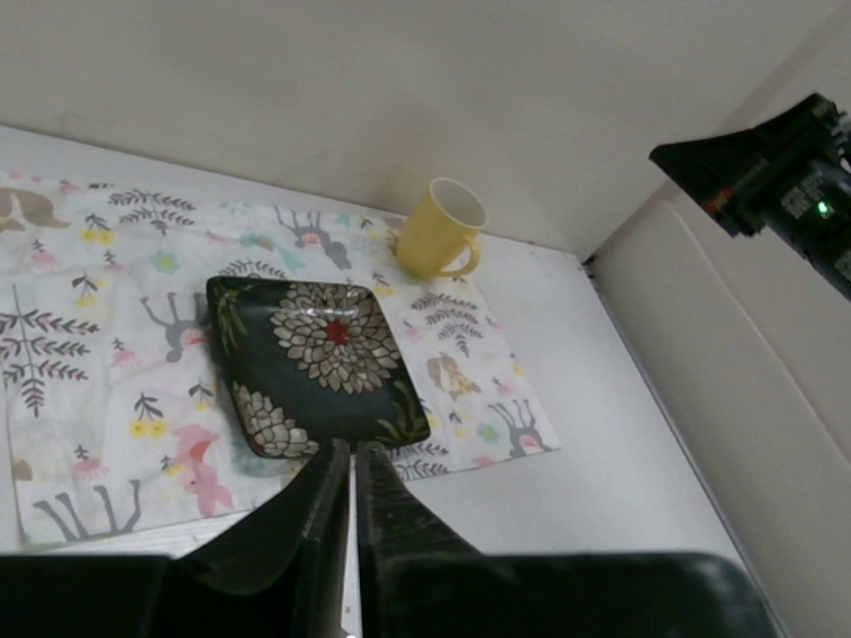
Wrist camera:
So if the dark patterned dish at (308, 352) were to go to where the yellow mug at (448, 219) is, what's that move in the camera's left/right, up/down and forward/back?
Right by 6 in / up by 6 in / forward by 3 in.

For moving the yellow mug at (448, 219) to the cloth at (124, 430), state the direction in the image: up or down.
Down.

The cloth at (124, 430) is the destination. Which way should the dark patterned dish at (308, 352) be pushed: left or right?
Left.

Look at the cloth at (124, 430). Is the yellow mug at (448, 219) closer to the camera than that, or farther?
Farther.

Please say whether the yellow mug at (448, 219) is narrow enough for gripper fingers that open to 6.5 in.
Yes.

